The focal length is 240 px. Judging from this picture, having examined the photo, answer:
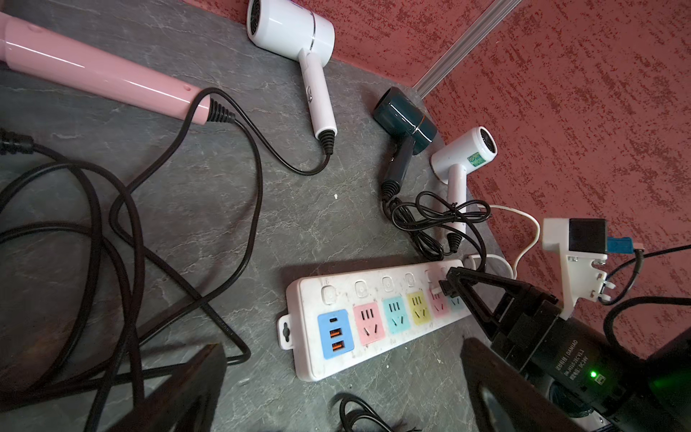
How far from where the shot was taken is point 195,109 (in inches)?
8.94

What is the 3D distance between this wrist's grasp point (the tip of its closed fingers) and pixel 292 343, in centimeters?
13.7

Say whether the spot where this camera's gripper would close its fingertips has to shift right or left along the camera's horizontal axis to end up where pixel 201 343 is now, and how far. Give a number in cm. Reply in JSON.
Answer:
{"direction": "left", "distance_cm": 10.7}

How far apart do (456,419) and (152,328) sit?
343 mm

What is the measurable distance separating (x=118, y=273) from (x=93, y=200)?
2.07 inches

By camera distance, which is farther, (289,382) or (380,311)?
(380,311)

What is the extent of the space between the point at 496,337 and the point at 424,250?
16.2 centimetres

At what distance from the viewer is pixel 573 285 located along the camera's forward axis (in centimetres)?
22.6

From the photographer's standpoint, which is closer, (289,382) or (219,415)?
(219,415)

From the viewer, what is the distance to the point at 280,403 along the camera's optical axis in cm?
19.8

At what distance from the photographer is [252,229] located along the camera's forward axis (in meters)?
0.22

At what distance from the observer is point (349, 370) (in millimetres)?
244

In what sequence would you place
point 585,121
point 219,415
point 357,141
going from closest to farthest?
point 219,415 < point 357,141 < point 585,121

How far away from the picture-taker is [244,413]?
0.597 ft

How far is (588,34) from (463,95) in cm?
24.6

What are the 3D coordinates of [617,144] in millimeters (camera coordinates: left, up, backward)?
(-544, 129, -479)

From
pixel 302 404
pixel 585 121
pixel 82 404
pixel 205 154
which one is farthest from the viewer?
pixel 585 121

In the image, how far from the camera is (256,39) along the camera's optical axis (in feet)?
1.11

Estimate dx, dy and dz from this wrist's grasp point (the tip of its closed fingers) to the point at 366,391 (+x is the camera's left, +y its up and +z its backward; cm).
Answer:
(-2.3, -11.7, -15.0)

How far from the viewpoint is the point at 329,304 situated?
0.23 meters

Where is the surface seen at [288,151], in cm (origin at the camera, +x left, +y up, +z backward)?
(7.1, 7.6, -31.5)

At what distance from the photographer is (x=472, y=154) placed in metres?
0.48

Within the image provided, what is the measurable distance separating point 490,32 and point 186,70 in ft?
2.28

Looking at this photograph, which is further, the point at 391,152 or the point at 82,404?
the point at 391,152

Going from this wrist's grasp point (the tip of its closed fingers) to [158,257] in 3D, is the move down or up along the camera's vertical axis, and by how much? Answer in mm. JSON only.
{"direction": "up", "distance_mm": 19}

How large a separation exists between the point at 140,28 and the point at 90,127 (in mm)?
138

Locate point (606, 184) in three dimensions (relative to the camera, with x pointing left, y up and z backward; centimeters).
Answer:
(-54.2, 5.6, -49.7)
